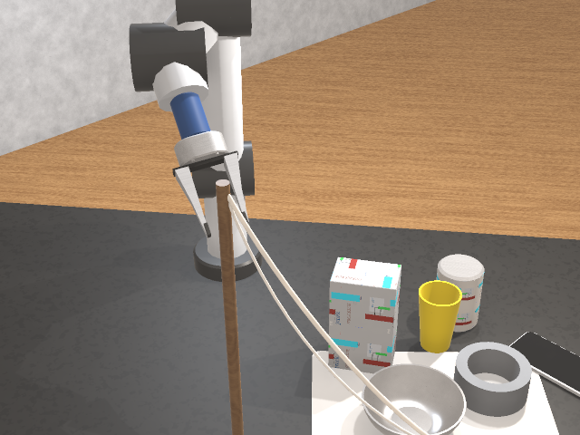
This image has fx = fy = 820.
Distance of the spot at pixel column 474, row 364 relative to the cup at column 438, row 315?
A. 0.09 m
B. 0.04 m
A
So how far away from us is the box at column 363, row 314 in this picture?
A. 3.44 m
B. 2.04 m
C. 1.21 m
C
Depth reading at the cup at column 438, row 315?
A. 4.65 m
B. 1.25 m
C. 2.41 m
D. 8.95 m
B
Between the spot at pixel column 255, row 133 and the bowl at column 415, row 400, which is at greater depth?
A. the bowl at column 415, row 400
B. the spot at pixel column 255, row 133
B
